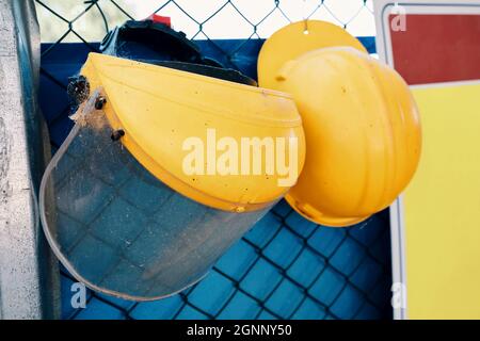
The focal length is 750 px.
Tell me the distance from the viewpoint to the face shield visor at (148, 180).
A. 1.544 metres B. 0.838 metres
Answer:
B.
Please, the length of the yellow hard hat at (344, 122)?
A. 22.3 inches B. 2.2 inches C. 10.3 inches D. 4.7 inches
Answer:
C.
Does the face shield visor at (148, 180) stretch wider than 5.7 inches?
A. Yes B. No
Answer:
A.
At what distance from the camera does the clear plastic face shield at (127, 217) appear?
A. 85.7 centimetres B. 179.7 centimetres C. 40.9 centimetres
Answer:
A.
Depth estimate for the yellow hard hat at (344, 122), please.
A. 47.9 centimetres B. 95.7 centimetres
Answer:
B.
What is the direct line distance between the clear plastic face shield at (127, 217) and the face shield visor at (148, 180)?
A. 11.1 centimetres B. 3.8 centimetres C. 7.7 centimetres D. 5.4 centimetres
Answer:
D.
